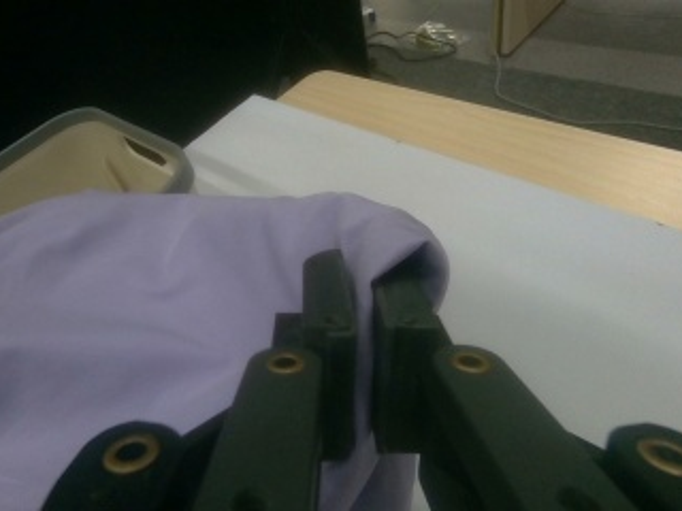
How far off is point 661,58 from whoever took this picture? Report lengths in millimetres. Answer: 1497 millimetres
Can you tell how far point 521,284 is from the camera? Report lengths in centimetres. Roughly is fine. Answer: 30 centimetres
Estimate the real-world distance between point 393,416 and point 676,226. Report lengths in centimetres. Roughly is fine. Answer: 33 centimetres
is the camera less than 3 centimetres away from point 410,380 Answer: No
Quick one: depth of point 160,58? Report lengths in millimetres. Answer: 1048 millimetres
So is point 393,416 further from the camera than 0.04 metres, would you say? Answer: Yes
